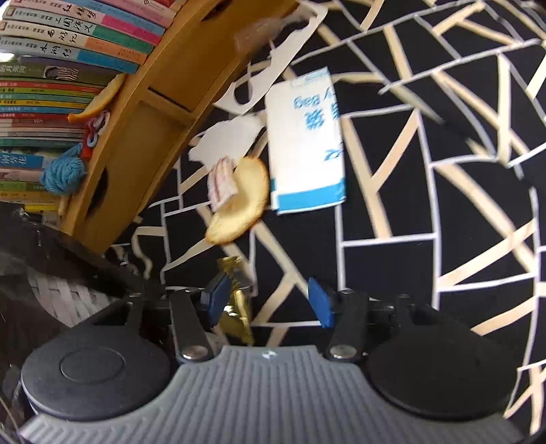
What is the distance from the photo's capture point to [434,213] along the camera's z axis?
13.7cm

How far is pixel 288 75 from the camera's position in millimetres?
198

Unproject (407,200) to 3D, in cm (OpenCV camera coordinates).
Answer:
(8.7, -1.2, 14.6)

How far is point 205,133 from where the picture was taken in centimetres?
22.6

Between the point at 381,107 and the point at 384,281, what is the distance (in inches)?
4.78

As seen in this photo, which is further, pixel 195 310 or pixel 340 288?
pixel 340 288

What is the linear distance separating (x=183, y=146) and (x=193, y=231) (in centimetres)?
9.4

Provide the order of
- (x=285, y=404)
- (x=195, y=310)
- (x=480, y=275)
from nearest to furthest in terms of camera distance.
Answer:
(x=285, y=404)
(x=195, y=310)
(x=480, y=275)

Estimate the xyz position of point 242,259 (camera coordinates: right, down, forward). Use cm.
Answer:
(-2.2, 3.2, 19.9)

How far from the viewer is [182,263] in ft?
0.755

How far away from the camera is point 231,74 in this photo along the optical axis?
0.759 feet

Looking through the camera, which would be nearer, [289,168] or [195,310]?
[195,310]

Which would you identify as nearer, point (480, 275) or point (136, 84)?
point (480, 275)

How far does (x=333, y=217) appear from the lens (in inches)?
6.69

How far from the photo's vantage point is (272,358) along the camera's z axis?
0.056 metres

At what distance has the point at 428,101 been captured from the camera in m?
0.143

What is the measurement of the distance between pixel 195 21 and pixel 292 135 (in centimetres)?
14.2

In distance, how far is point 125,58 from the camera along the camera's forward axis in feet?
0.554

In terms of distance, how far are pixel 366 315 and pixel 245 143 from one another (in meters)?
0.169

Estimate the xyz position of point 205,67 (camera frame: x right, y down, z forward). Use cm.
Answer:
(-6.7, -15.5, 22.0)

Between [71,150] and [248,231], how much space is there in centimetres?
21.1

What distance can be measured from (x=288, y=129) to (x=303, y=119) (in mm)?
14

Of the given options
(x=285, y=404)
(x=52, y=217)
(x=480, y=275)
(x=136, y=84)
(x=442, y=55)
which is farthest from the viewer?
(x=52, y=217)
